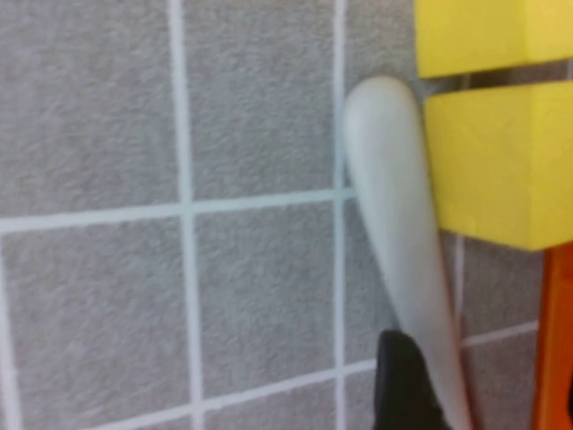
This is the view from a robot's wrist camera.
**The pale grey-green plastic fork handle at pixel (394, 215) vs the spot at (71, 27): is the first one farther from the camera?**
Yes

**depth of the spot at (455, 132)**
13.1 centimetres

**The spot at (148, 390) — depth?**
12.7 centimetres

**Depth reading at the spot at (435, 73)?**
13.3 centimetres

